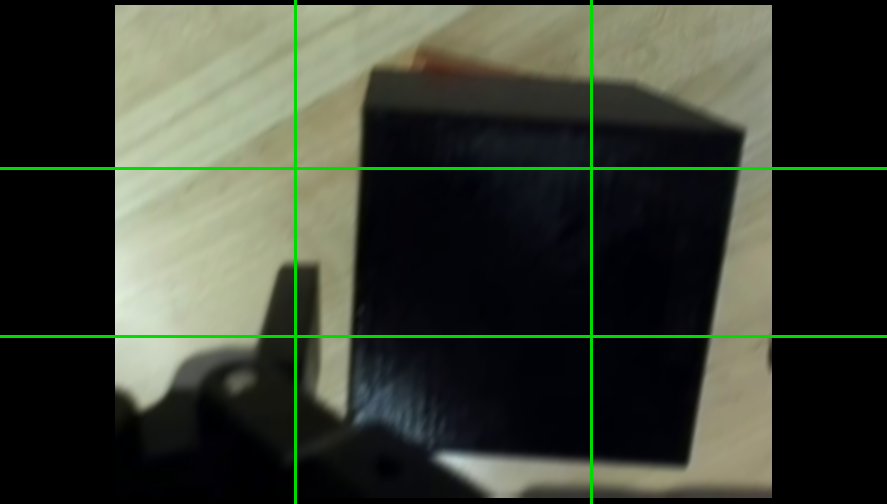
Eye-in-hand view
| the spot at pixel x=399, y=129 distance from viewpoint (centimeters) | 14 |
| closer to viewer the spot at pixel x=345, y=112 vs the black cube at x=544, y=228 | black cube at x=544, y=228 |
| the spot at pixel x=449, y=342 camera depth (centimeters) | 15 |
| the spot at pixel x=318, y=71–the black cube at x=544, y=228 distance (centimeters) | 13 |
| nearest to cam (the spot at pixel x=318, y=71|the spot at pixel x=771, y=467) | spot at pixel x=318, y=71 |
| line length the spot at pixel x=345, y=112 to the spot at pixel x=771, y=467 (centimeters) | 19 |
